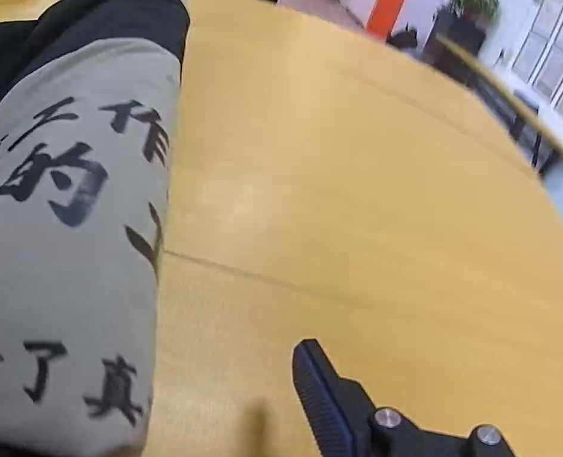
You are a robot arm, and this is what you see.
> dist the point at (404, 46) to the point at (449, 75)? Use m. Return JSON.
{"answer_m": 1.149}
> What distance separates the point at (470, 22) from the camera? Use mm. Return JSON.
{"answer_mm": 2113}
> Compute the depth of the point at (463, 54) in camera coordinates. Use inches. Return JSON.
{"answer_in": 82.9}
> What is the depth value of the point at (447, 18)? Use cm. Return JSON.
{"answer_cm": 224.9}
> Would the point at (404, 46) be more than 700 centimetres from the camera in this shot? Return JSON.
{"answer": false}
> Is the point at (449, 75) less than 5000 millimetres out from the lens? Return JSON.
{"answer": true}
